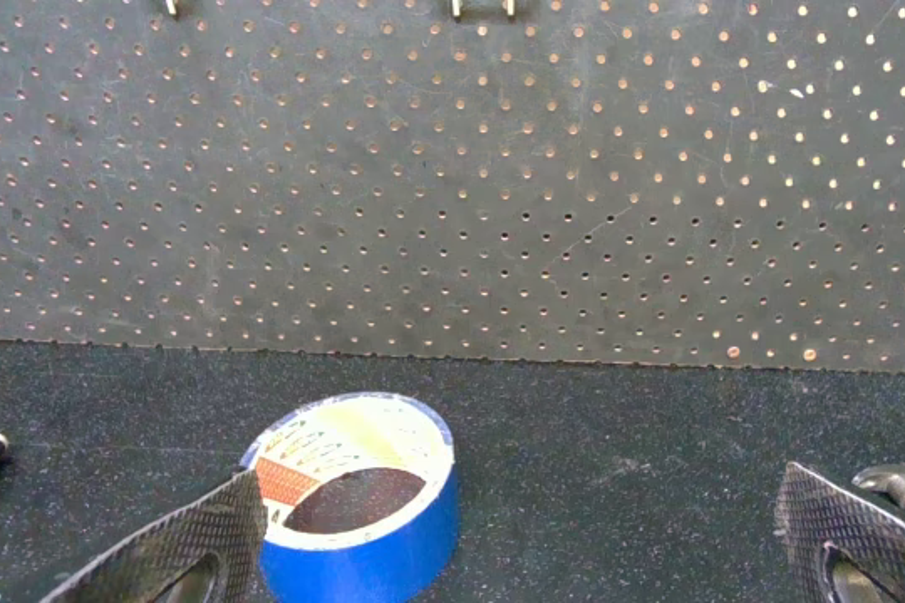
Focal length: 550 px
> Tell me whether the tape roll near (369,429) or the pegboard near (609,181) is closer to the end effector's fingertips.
I'd say the tape roll.
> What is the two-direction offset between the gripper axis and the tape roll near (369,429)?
Move 8.1 cm to the left and 11.5 cm down.
